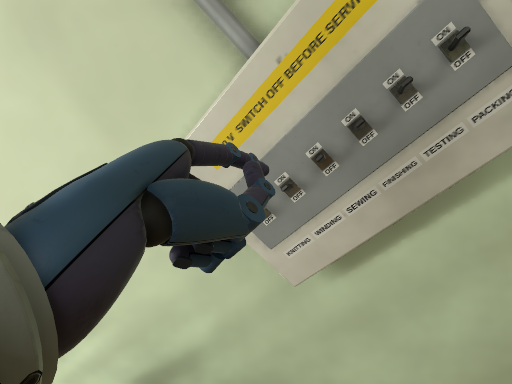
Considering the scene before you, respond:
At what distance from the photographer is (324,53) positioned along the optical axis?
31.0cm

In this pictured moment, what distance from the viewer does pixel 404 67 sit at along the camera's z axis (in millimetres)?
297

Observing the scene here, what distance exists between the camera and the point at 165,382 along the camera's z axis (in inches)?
31.58

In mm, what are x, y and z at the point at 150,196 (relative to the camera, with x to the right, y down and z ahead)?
(-40, 2, 84)

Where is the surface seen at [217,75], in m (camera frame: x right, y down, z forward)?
(-0.075, -0.227, 0.428)

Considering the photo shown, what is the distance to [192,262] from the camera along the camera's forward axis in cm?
12.6

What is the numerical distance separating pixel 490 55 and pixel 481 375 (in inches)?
29.67

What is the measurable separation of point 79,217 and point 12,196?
850 millimetres

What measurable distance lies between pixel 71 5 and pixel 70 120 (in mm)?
226

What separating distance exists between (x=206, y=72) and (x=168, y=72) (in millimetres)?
80

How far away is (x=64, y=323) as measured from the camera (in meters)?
0.055

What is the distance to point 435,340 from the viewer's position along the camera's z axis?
0.549 metres

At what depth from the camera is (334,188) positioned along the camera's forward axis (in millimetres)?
367

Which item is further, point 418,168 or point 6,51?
point 6,51

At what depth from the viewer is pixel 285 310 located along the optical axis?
596 mm

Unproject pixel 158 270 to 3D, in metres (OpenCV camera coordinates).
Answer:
(-0.277, 0.223, 0.624)

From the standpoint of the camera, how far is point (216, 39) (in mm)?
407

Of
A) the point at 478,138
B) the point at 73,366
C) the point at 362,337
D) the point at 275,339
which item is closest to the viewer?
the point at 478,138

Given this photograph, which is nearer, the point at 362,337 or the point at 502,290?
the point at 502,290

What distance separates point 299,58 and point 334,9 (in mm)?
69

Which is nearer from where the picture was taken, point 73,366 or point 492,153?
point 492,153

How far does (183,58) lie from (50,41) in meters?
0.295

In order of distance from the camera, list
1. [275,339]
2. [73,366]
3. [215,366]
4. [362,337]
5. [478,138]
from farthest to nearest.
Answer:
[73,366], [215,366], [275,339], [362,337], [478,138]
